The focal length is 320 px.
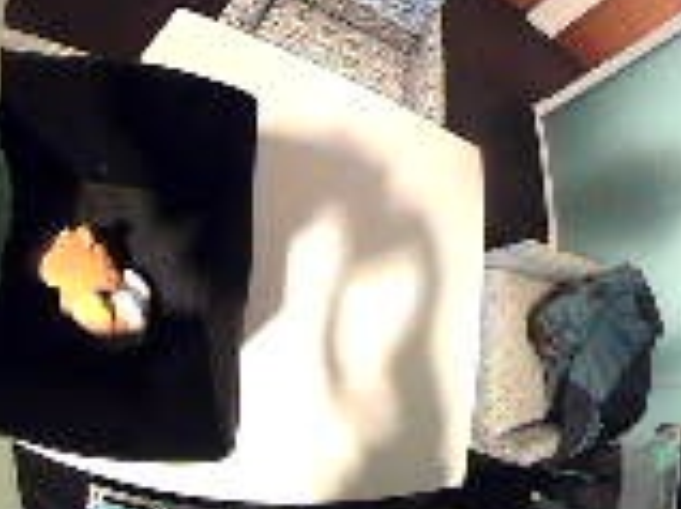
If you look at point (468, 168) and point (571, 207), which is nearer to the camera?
point (468, 168)

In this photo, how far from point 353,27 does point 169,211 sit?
45.39 inches

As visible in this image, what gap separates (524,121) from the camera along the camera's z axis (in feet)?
7.777

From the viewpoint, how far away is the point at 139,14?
118.4 cm

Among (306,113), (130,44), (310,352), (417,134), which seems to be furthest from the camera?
(130,44)

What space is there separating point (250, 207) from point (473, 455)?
1.872 metres

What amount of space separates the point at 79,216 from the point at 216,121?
0.299 m

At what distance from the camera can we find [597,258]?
5.832 ft

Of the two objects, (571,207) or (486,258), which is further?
(571,207)

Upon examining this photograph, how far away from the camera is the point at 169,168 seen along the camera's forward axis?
363 millimetres

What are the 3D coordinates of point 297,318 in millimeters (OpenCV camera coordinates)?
(-67, 102, 506)

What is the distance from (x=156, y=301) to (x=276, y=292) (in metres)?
0.177

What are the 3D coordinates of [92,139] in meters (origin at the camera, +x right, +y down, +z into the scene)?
(-0.277, -0.118, 0.287)

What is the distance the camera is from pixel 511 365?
3.606 feet

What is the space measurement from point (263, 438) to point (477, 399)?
3.121ft

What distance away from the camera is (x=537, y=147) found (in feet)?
7.756

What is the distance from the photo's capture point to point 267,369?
0.472 m

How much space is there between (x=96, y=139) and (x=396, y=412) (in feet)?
1.970

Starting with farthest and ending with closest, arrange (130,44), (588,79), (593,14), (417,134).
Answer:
(593,14)
(588,79)
(130,44)
(417,134)

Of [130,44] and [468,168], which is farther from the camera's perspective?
[130,44]

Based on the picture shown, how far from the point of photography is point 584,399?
1024mm

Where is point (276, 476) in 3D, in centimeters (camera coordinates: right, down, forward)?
(-9.9, 34.3, 44.1)

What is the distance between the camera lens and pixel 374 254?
0.587 metres
